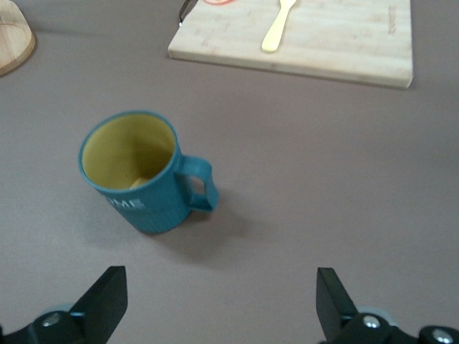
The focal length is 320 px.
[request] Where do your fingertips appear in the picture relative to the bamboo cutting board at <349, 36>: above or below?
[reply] below
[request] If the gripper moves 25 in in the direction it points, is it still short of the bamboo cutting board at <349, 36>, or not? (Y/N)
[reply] N
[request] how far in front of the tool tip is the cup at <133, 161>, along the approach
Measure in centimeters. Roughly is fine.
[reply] ~17 cm
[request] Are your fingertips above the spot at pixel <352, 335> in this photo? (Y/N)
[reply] Y
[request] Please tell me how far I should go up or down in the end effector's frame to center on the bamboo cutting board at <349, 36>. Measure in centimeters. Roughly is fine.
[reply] 22 cm up
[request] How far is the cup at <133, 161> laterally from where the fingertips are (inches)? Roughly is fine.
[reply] 4 in to the left
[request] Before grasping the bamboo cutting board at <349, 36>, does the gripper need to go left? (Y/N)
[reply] N
